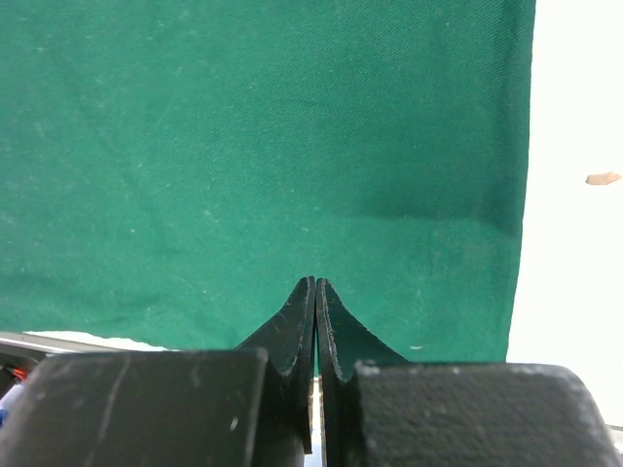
closer one? point (350,301) / point (19,249)
Answer:
point (350,301)
How far does point (155,88) lie from the point of view of this shot?
Answer:
15.6 cm
Which object has the greater depth, point (340,39) or point (104,28)?
Answer:
point (104,28)
Camera distance of point (45,226)?
Answer:
25.0 cm
Estimate the camera's range to point (311,125).
Answer:
14.7 cm
